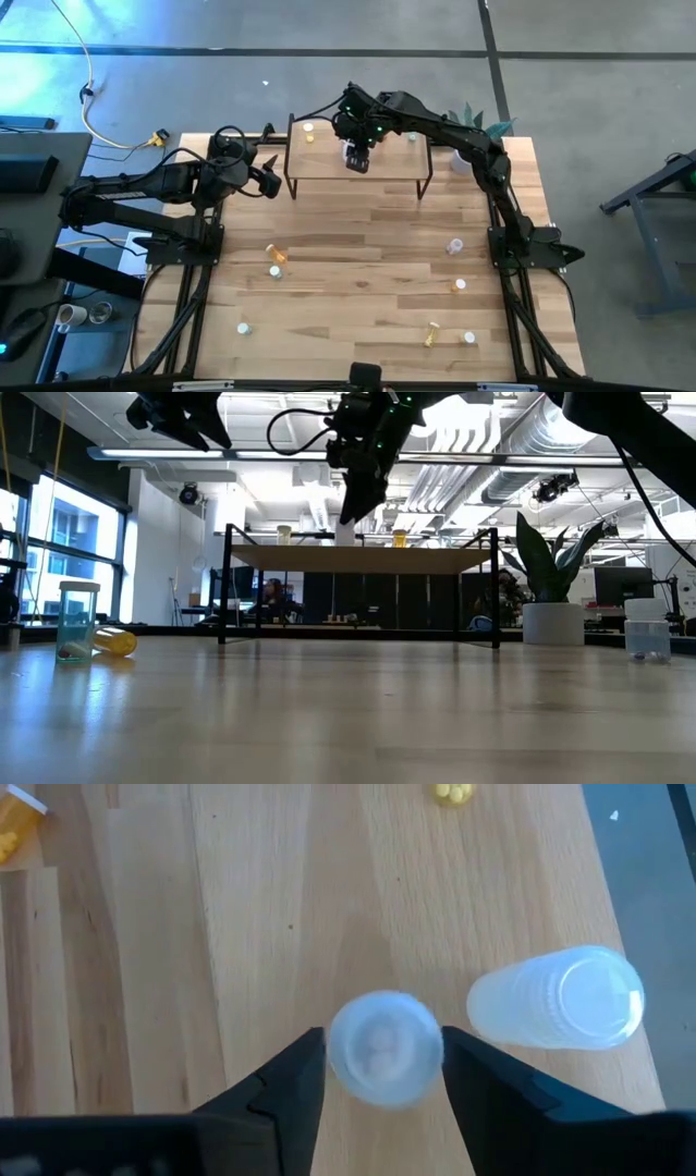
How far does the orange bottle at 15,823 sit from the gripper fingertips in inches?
14.5
